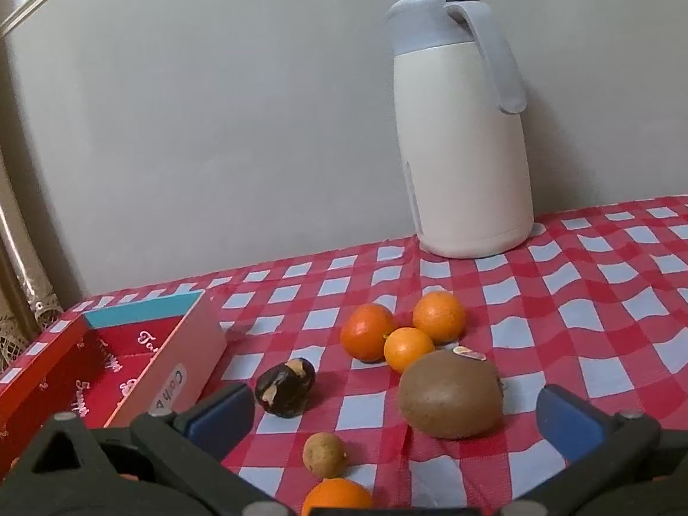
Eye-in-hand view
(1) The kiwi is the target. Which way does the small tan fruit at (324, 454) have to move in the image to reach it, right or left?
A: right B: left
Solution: A: right
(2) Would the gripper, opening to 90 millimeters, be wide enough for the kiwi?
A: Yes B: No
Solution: A: Yes
